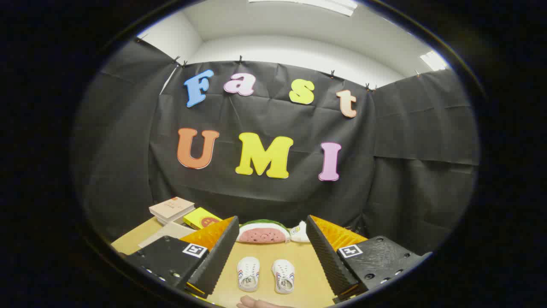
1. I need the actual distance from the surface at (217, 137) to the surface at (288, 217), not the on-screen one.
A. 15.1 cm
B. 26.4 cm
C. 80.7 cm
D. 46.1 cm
C
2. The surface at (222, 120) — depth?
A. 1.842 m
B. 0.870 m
B
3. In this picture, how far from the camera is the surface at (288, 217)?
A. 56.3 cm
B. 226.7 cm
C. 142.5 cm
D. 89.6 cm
D
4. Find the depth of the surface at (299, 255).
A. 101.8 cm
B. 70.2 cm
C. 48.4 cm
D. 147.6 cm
C
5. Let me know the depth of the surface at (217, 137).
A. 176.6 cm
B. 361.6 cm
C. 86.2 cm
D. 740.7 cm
C
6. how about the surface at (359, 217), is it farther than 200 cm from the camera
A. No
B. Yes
A
